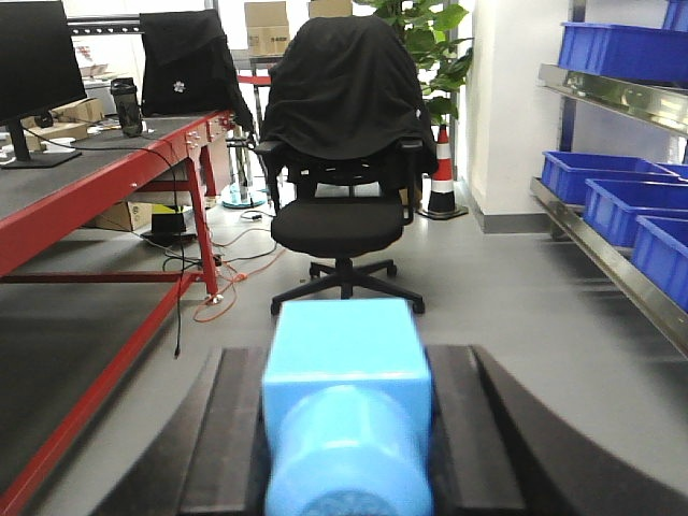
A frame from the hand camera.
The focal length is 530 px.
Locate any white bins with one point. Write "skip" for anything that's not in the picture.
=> skip
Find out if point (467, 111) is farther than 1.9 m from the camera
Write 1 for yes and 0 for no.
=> 1
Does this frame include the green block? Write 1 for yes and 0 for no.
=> 0
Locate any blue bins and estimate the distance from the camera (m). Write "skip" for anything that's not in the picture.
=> (602, 173), 2.10 m
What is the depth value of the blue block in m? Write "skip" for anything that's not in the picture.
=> 0.10 m.
